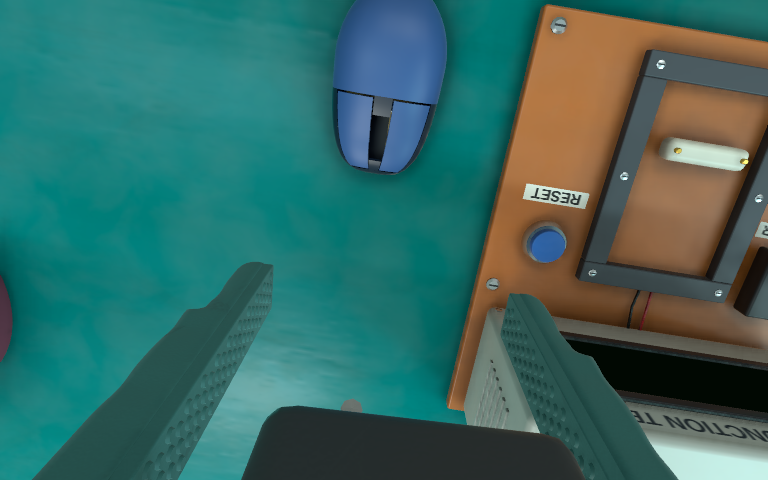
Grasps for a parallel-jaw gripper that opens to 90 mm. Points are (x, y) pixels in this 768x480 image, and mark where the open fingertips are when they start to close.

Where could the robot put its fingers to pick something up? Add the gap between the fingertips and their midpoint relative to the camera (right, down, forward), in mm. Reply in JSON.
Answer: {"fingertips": [[686, 181], [709, 122]], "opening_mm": 35, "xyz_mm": [186, -52, 284]}

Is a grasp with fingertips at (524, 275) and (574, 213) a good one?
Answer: Yes

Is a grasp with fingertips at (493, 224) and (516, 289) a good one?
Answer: No

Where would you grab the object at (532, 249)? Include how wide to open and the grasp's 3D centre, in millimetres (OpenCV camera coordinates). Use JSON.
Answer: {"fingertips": [[511, 264], [574, 214]], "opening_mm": 50, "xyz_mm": [101, 0, 306]}

